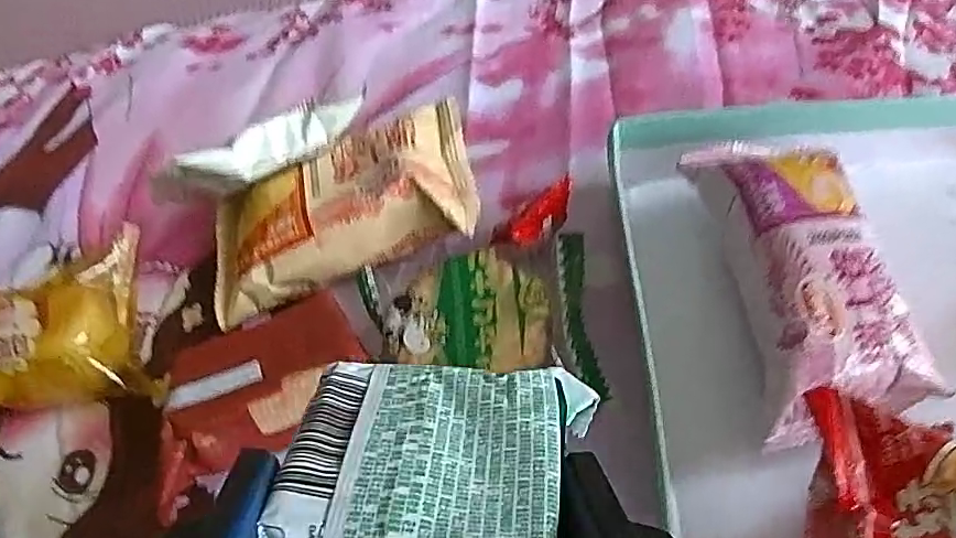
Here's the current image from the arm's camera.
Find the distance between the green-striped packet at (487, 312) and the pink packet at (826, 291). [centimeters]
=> 9.9 cm
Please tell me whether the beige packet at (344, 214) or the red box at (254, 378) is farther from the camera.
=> The beige packet
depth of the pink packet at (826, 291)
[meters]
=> 0.157 m
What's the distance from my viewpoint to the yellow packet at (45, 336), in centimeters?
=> 21.4 cm
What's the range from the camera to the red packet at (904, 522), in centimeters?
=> 11.4 cm
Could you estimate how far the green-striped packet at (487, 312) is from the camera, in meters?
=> 0.200 m
